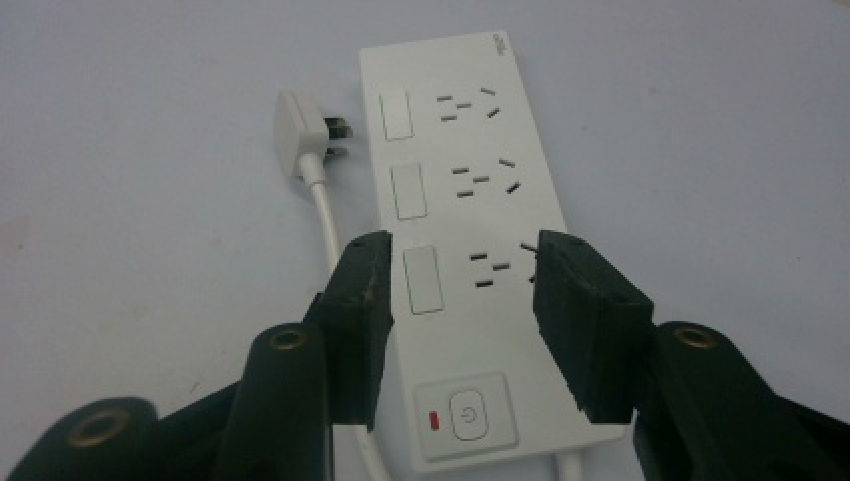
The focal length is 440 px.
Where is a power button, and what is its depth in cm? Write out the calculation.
Pixel: (468, 399)
Opposite edges: (464, 392), (473, 439)
Span in pixels = sqrt((473 - 464)**2 + (439 - 392)**2) = 48 px
Real span ~ 1.8 cm
Depth = focal length * real span / span in pixels = 440 * 1.8 / 48 = 16.5 cm
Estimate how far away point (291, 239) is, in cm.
22.8
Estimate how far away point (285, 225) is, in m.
0.230
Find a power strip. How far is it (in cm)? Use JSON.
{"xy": [468, 201], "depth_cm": 20.7}
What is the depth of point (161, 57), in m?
0.273
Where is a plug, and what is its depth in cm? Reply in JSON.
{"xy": [305, 133], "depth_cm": 20.9}
